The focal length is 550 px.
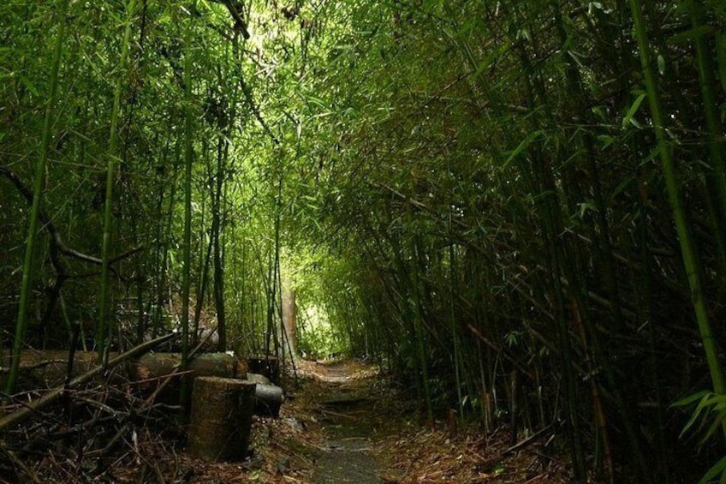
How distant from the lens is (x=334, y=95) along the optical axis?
2879mm

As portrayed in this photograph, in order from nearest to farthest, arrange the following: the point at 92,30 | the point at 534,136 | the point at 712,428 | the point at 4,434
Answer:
1. the point at 712,428
2. the point at 534,136
3. the point at 4,434
4. the point at 92,30

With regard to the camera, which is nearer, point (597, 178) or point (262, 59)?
point (597, 178)

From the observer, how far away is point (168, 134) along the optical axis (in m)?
3.01

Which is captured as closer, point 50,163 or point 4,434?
point 4,434

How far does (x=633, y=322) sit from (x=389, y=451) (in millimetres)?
2453

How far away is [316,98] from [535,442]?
2.23m

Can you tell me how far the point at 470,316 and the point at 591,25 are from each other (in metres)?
2.33

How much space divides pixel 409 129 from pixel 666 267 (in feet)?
4.22

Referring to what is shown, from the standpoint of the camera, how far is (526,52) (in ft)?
5.96

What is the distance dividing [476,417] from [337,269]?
2637mm

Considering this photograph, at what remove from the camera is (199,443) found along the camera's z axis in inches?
114

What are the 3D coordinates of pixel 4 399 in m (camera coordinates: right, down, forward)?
(-1.28, 0.56, 1.96)

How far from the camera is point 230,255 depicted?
5930mm

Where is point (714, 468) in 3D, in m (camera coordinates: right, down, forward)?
(0.66, 0.42, 1.03)

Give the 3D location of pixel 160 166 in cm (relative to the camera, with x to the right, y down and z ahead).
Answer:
(-105, -39, 286)

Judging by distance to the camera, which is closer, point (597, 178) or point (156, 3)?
point (597, 178)

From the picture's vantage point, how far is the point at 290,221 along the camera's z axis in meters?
4.59

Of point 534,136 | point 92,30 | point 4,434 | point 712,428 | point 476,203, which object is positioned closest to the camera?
point 712,428

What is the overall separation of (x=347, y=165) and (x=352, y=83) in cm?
55

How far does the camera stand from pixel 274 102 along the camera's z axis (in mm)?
3199

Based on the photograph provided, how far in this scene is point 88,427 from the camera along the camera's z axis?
206 centimetres

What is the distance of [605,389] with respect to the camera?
7.43 ft
